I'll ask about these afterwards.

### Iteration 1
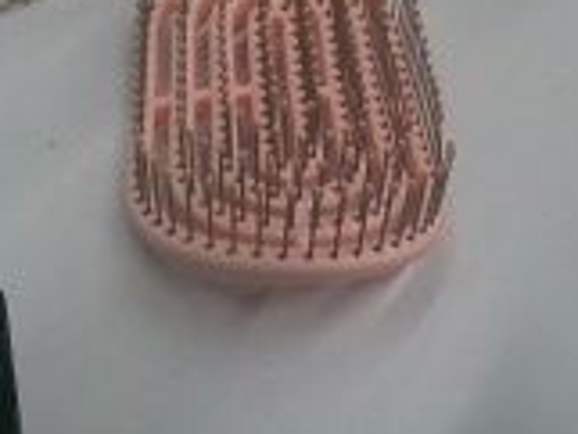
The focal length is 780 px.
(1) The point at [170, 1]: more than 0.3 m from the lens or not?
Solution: No.

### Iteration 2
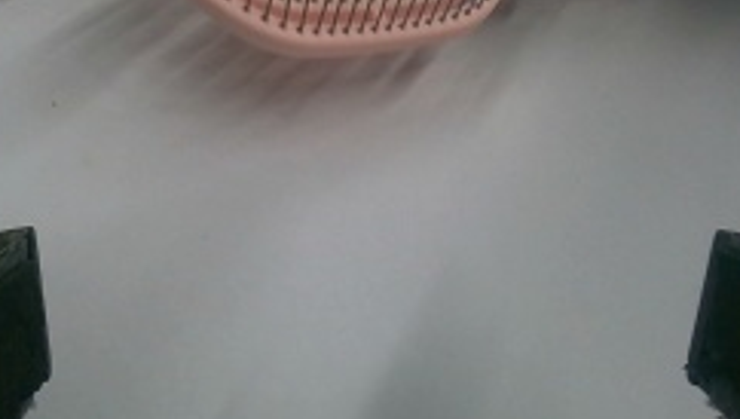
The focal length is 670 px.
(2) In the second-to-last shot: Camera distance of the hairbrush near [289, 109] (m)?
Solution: 0.184 m.
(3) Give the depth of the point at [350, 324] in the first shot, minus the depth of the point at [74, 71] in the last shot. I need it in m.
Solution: -0.027 m.
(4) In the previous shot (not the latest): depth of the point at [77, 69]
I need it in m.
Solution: 0.211 m.
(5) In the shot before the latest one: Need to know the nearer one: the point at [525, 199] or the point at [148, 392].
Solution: The point at [148, 392].
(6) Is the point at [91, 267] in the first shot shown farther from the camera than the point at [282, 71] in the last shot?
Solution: No.
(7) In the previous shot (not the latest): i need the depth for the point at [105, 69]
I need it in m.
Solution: 0.212 m.
